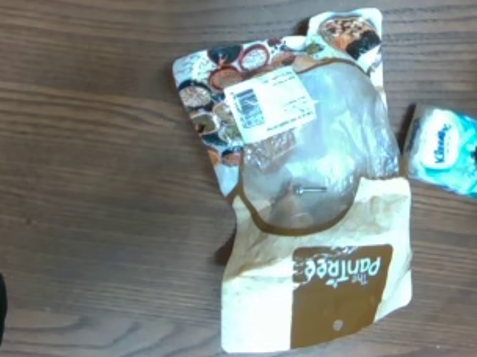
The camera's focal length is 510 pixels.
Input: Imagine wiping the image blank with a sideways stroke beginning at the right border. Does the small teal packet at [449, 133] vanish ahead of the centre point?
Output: Yes
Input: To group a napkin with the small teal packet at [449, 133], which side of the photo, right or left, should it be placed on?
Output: Right
